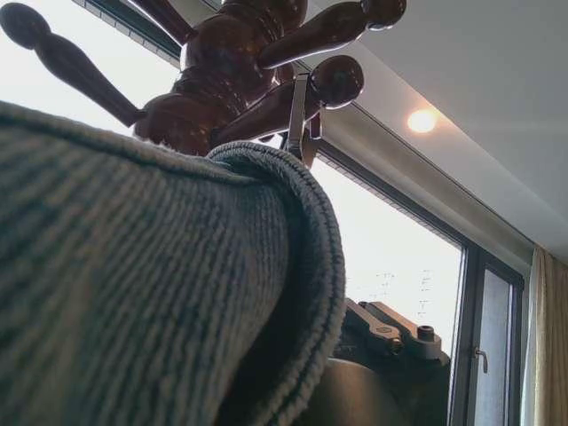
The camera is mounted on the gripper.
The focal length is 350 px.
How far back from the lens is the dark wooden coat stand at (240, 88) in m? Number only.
0.286

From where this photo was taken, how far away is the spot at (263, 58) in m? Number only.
0.283

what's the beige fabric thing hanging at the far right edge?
a curtain

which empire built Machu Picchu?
The Inca Empire built Machu Picchu.

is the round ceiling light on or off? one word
On

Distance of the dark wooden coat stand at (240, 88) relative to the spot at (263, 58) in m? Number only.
0.030

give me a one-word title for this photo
Indoors

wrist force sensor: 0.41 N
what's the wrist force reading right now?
0.41 N

